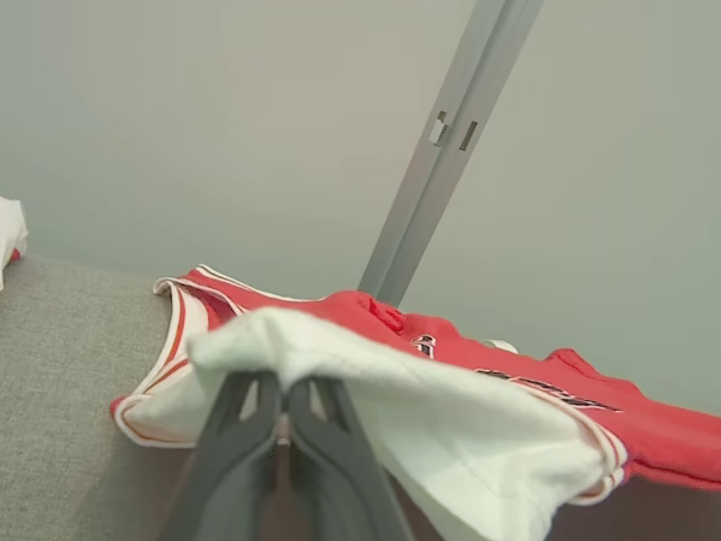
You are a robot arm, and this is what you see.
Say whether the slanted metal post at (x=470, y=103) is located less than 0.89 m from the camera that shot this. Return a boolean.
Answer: true
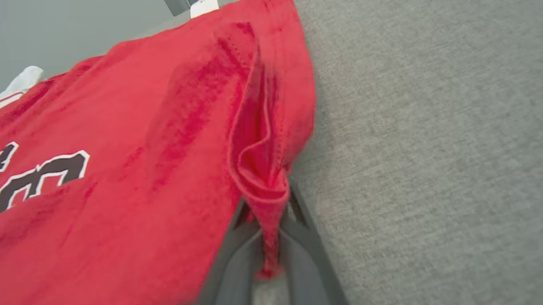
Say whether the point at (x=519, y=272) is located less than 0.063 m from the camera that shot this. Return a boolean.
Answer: false
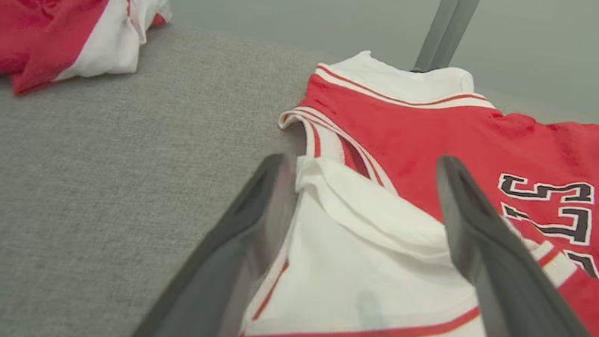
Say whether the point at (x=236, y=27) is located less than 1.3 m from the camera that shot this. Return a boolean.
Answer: true
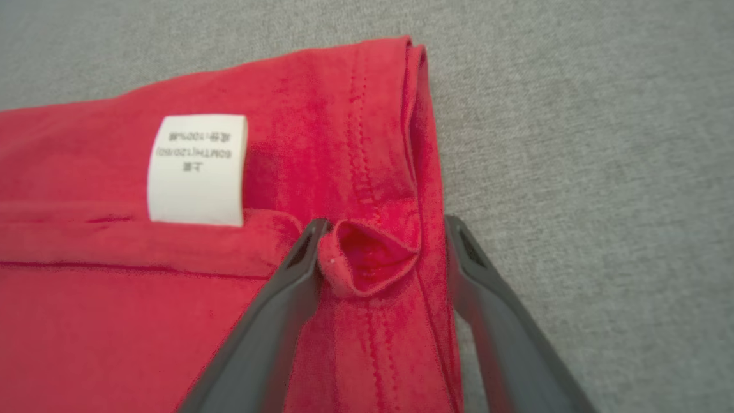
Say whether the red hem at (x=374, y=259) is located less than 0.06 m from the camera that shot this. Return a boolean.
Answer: false
